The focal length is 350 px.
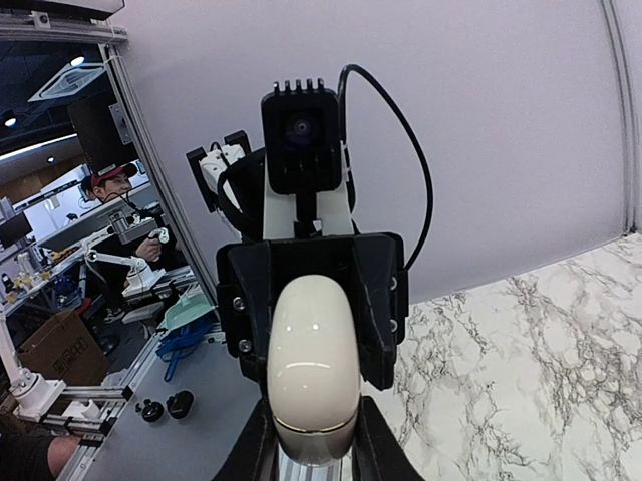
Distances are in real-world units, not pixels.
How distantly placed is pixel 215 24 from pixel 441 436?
0.77 metres

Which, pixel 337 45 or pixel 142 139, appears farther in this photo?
pixel 142 139

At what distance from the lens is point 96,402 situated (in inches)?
26.09

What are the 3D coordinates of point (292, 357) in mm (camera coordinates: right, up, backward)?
(-5, -27, -75)

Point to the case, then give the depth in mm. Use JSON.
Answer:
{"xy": [313, 361], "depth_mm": 74}

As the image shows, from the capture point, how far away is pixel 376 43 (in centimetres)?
54.6

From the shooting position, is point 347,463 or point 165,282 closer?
point 347,463

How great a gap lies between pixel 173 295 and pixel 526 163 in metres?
1.21

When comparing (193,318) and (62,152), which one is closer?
(193,318)

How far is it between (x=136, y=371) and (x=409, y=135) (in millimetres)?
822

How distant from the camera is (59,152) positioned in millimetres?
3744

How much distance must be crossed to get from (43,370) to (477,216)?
260.5cm

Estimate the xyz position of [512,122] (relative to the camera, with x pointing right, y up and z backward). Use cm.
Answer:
(38.9, 22.6, -57.2)

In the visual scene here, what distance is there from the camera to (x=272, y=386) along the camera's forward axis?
0.07 metres

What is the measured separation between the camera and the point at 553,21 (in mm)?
477

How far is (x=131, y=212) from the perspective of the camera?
2.712 ft

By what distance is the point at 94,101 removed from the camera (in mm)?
701

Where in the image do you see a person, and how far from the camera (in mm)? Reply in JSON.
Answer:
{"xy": [109, 185], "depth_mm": 784}

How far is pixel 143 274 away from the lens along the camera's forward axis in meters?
1.26
